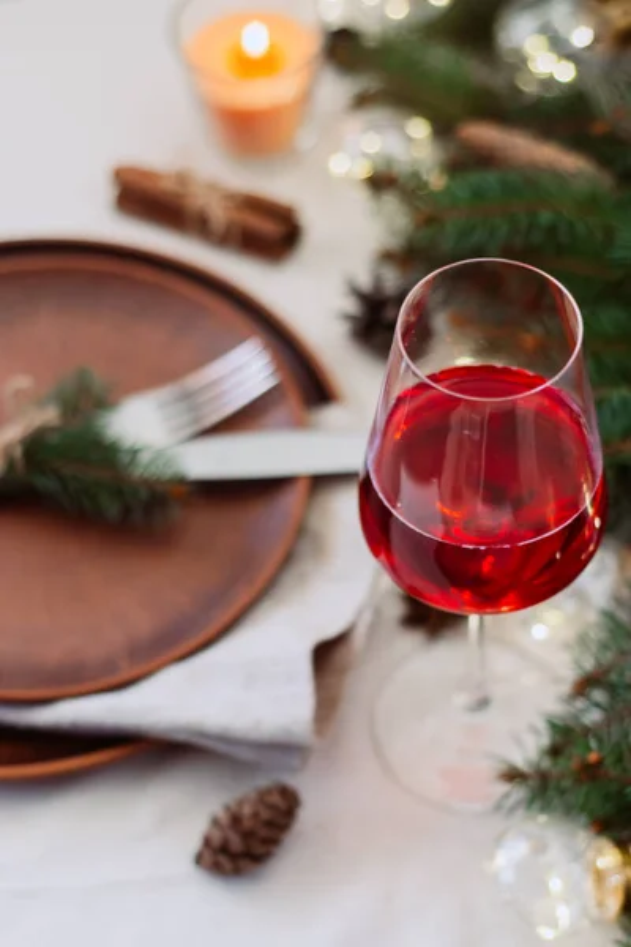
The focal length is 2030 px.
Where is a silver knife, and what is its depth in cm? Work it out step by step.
Pixel: (270, 455)
Edges: (169, 455), (365, 450)
Size in the image = sqrt((365 - 169)**2 + (455 - 450)**2) = 196 px
True size ~ 8.3 cm
Distance from the camera = focal length * true size / size in the image = 2030 * 8.3 / 196 = 86.0 cm
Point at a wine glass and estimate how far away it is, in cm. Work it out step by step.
Pixel: (478, 505)
Edges: (450, 804), (502, 264)
Size in the image = sqrt((502 - 450)**2 + (804 - 264)**2) = 542 px
True size ~ 19.9 cm
Distance from the camera = focal length * true size / size in the image = 2030 * 19.9 / 542 = 74.5 cm
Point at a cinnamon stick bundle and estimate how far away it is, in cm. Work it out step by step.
Pixel: (209, 210)
Edges: (114, 180), (298, 237)
Size in the image = sqrt((298 - 114)**2 + (237 - 180)**2) = 193 px
True size ~ 9.2 cm
Distance from the camera = focal length * true size / size in the image = 2030 * 9.2 / 193 = 96.8 cm
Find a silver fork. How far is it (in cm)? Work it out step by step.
Pixel: (194, 398)
Edges: (112, 434), (273, 363)
Size in the image = sqrt((273 - 112)**2 + (434 - 363)**2) = 176 px
True size ~ 7.6 cm
Distance from the camera = focal length * true size / size in the image = 2030 * 7.6 / 176 = 87.7 cm
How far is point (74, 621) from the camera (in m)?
0.827
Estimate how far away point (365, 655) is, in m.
0.842
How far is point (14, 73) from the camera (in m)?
1.040
